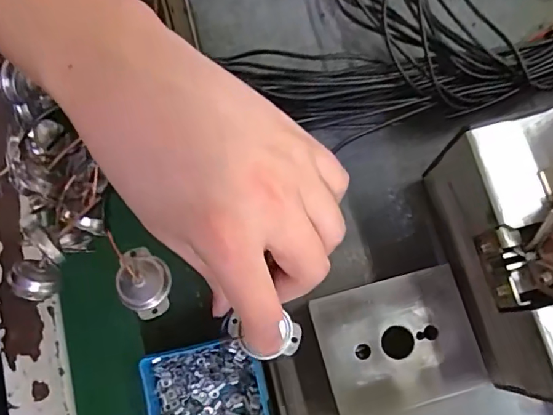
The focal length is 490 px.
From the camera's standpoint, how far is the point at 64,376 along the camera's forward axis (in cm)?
31.1

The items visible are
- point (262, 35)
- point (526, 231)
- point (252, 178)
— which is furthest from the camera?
point (262, 35)

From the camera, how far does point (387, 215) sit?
30.1cm

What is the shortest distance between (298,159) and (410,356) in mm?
125

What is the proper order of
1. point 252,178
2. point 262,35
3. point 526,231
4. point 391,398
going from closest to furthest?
point 252,178, point 526,231, point 391,398, point 262,35

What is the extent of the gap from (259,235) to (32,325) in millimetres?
201

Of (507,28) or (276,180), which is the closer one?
(276,180)

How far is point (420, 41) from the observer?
0.953ft

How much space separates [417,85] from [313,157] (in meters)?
0.112

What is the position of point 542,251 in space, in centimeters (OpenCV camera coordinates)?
(11.6, 1.9, 21.1)

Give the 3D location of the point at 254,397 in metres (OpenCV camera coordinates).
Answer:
(-0.013, 0.114, 0.295)

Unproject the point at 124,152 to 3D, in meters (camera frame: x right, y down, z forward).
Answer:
(-0.060, -0.022, 0.196)

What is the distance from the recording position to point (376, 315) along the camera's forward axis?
0.260 meters

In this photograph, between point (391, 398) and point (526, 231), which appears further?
point (391, 398)

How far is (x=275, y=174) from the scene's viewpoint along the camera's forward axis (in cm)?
19.8

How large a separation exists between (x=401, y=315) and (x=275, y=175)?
116mm

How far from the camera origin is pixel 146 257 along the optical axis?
24.9cm

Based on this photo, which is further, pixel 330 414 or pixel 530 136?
pixel 330 414

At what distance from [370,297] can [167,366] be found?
13.3cm

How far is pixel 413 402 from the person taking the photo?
0.250 meters

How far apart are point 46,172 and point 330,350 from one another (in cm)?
18.3

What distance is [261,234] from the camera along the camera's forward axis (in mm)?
196

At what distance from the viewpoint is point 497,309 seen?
0.778 ft
